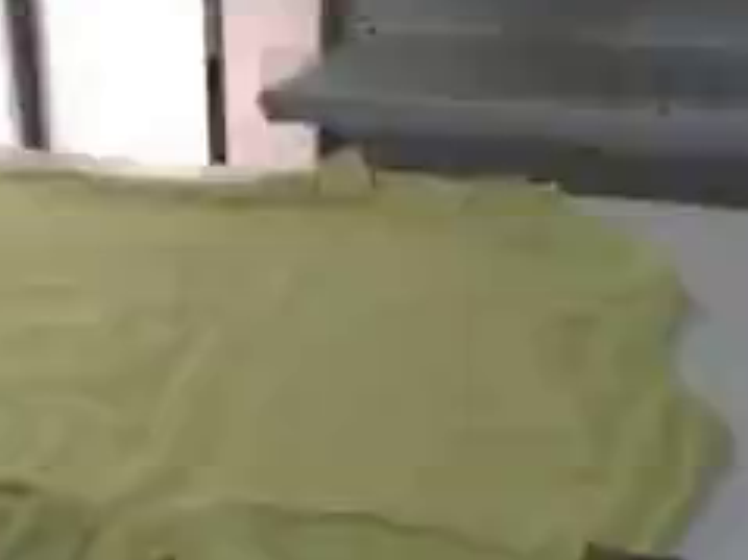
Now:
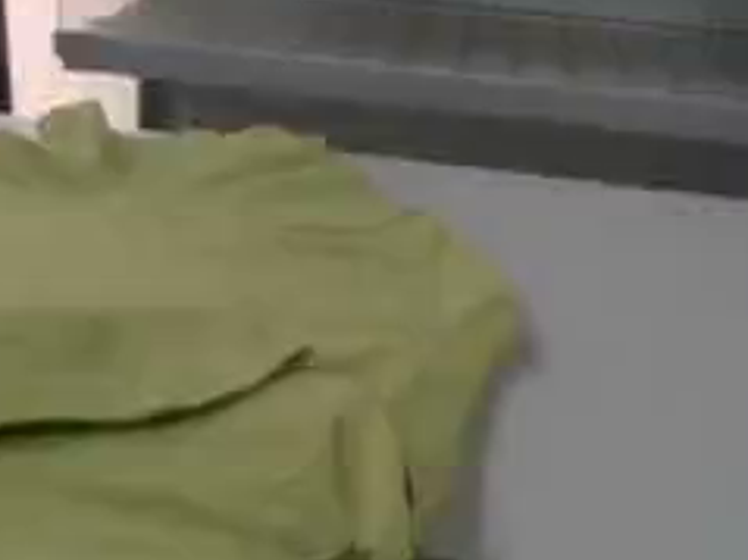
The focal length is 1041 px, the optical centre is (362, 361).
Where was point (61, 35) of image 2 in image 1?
[267, 93]
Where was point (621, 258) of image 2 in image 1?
out of view
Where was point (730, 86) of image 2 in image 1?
out of view
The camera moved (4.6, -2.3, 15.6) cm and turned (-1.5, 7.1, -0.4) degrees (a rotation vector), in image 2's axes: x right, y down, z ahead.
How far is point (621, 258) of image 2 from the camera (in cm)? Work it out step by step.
In image 1: out of view, so can't triangulate
Depth ≈ 42.7 cm
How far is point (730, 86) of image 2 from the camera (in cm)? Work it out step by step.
In image 1: out of view, so can't triangulate
Depth ≈ 108.3 cm
